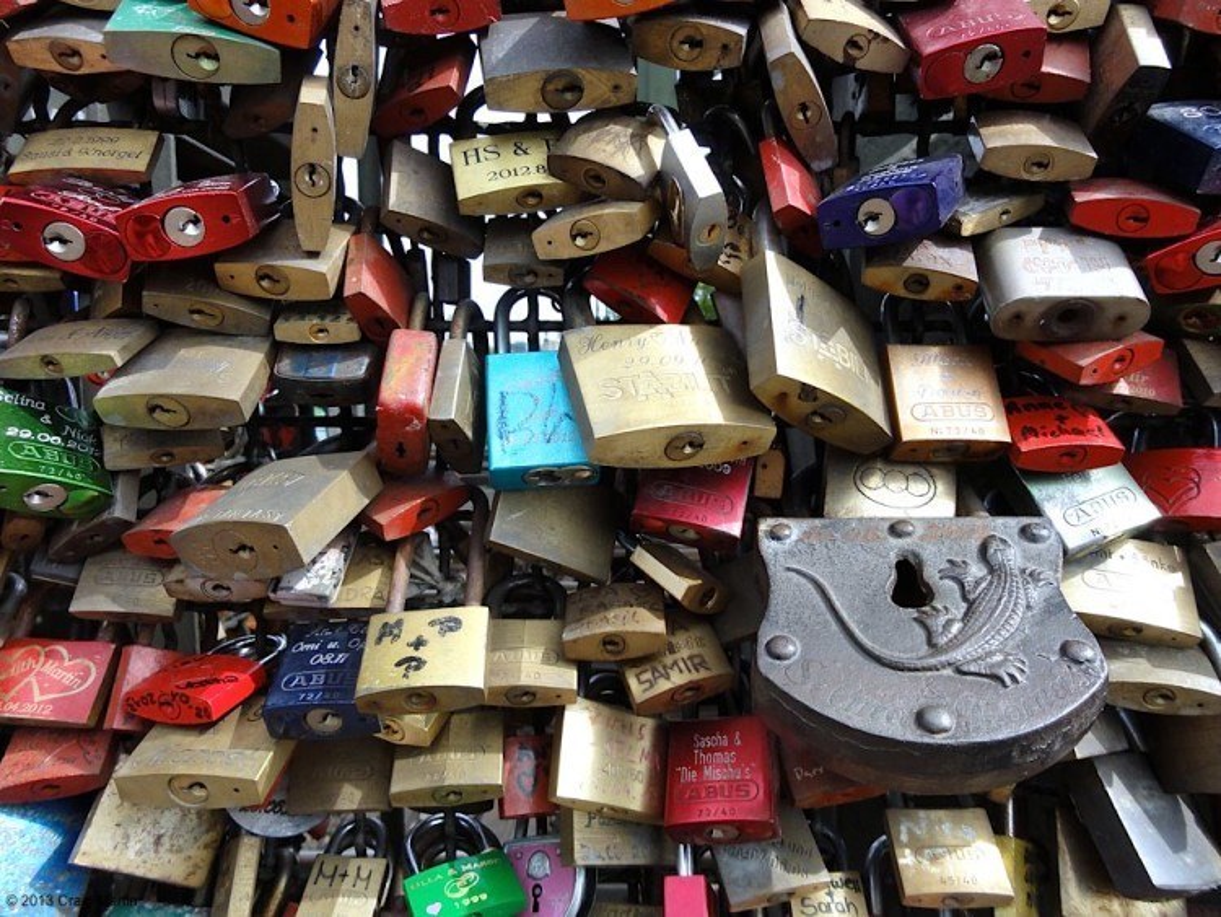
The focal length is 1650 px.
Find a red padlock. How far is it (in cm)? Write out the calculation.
Location: (407, 396)
Edges: (398, 474), (419, 293)
Apparent size = √((419 - 398)² + (474 - 293)²) = 182 px
Physical size ≈ 6.1 cm
Depth = focal length · physical size / apparent size = 1650 · 6.1 / 182 = 55.3 cm
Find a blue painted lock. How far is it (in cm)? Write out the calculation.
Location: (531, 414)
Edges: (505, 293), (546, 486)
Apparent size = √((546 - 505)² + (486 - 293)²) = 197 px
Physical size ≈ 6.6 cm
Depth = focal length · physical size / apparent size = 1650 · 6.6 / 197 = 55.3 cm
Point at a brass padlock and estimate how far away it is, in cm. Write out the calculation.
Location: (279, 515)
Edges: (184, 561), (376, 469)
Apparent size = √((376 - 184)² + (561 - 469)²) = 213 px
Physical size ≈ 7.0 cm
Depth = focal length · physical size / apparent size = 1650 · 7.0 / 213 = 54.2 cm
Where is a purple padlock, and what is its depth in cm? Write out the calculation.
Location: (892, 204)
Edges: (819, 230), (961, 178)
Apparent size = √((961 - 819)² + (230 - 178)²) = 151 px
Physical size ≈ 4.9 cm
Depth = focal length · physical size / apparent size = 1650 · 4.9 / 151 = 53.5 cm
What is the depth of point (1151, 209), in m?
0.555
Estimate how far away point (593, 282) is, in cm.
57.2
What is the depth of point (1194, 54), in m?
0.596
